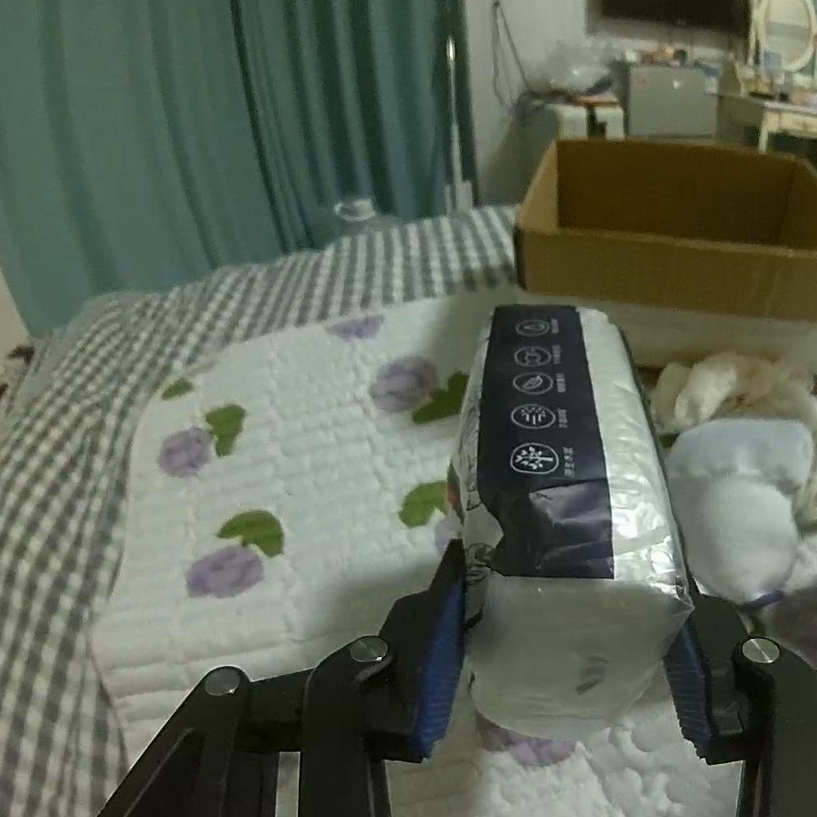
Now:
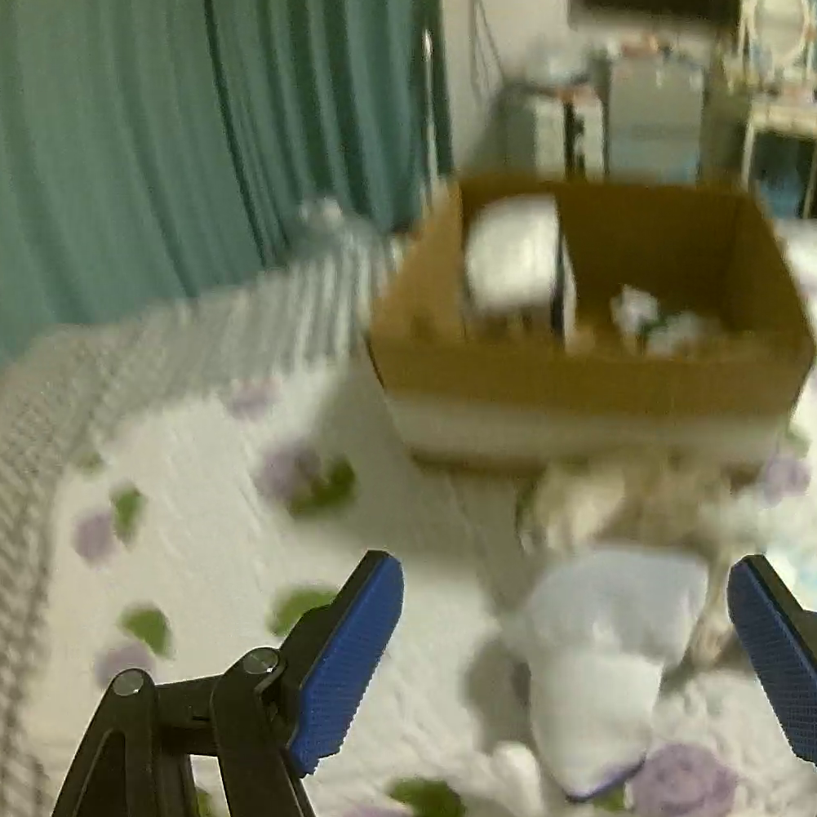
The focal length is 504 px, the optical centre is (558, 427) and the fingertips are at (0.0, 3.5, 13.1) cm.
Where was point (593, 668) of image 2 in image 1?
[743, 493]
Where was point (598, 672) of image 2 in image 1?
[748, 497]
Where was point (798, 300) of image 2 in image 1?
out of view
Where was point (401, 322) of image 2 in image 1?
[546, 219]
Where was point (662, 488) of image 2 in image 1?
[763, 378]
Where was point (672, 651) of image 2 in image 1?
[796, 492]
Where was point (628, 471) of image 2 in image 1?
[738, 360]
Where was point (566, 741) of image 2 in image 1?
[727, 557]
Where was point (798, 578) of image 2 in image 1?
out of view
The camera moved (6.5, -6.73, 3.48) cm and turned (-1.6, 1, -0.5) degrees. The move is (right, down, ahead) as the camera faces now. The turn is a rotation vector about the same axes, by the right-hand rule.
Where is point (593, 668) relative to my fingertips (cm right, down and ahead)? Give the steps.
Match in image 1: (743, 493)
Lens distortion: too large to triangulate
Estimated depth: about 17.7 cm
Right of the camera: about 1.3 cm
Down from the camera: about 9.2 cm
From the fingertips = (right, down, depth) - fingertips = (1.3, 9.2, 17.7) - (0.0, 3.5, 13.1) = (1.3, 5.7, 4.6) cm
Would the fingertips close on that exact spot? no
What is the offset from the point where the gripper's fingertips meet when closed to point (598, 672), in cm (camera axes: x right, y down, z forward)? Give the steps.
Match in image 1: (748, 497)
Lens distortion: too large to triangulate
Estimated depth: about 17.5 cm
Right of the camera: about 1.5 cm
Down from the camera: about 9.3 cm
From the fingertips = (right, down, depth) - fingertips = (1.5, 9.3, 17.5) - (0.0, 3.5, 13.1) = (1.5, 5.8, 4.4) cm
Would the fingertips close on that exact spot? no
